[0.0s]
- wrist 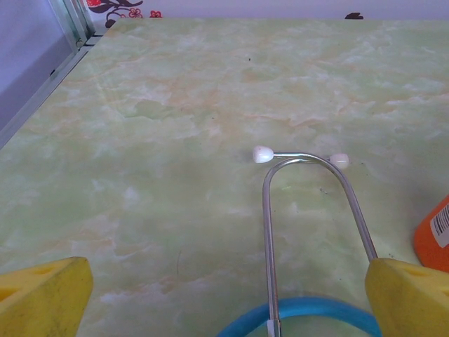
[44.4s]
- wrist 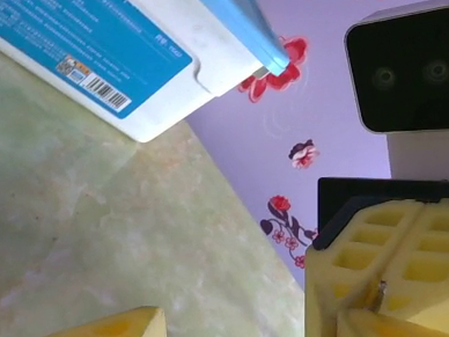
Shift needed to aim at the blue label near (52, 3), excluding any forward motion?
16.5 cm left, 0.4 cm up

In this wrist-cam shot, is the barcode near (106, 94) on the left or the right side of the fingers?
left

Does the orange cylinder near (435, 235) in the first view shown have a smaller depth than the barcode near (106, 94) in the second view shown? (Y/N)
Y

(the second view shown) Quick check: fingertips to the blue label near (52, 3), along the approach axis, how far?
about 30.8 cm

